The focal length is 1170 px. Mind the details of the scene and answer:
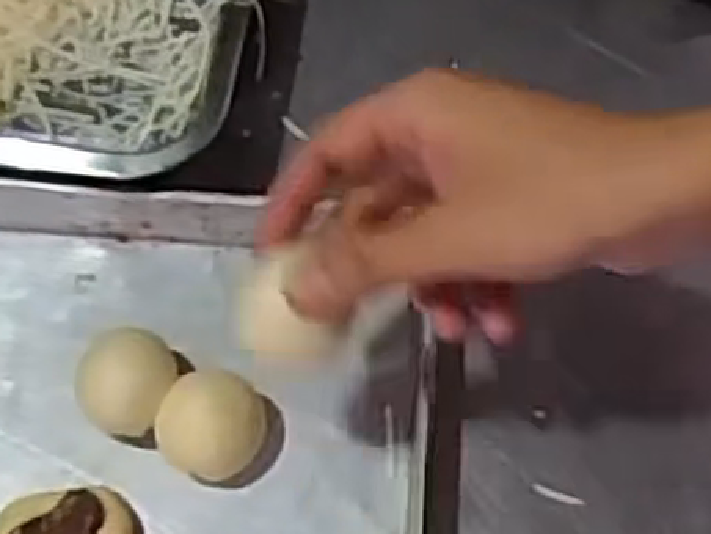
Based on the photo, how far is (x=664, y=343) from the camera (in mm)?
486

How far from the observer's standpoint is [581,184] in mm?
358

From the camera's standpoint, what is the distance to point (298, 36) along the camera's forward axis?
0.590 meters

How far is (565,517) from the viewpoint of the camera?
45.6 centimetres

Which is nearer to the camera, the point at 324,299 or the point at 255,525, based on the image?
the point at 324,299

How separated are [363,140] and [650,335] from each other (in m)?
0.167

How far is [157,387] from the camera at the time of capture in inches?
18.35

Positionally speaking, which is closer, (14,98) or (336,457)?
(336,457)

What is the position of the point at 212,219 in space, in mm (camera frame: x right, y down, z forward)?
(-61, -20, 514)

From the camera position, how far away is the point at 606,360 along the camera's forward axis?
0.484 meters

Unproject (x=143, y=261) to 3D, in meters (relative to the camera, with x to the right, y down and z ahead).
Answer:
(-0.092, -0.002, 0.522)

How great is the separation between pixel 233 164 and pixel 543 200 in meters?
0.232

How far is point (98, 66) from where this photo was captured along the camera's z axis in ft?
1.880

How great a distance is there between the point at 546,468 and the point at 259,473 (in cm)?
11.6

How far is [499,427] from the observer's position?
18.69 inches

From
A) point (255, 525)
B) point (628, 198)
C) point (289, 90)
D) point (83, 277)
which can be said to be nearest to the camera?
point (628, 198)

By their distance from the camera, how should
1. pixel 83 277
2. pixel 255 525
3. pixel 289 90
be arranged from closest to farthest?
pixel 255 525 < pixel 83 277 < pixel 289 90

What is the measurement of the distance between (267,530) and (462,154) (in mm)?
176

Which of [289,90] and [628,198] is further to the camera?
[289,90]

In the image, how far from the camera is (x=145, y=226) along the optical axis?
52.3 centimetres

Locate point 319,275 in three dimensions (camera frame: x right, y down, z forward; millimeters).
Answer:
(-12, 3, 389)

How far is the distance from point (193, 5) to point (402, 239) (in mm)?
261

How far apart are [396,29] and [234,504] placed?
27.2 centimetres
